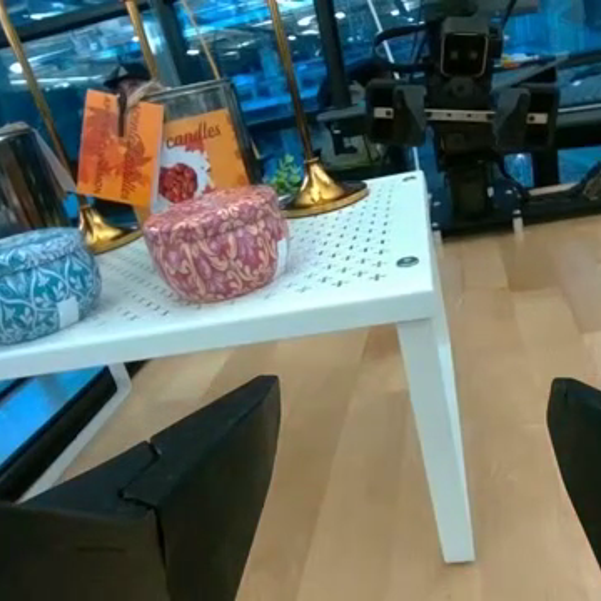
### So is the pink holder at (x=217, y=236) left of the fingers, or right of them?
Left

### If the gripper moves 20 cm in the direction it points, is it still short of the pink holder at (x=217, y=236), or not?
No

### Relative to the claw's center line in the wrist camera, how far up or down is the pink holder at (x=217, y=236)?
Up by 0.6 cm

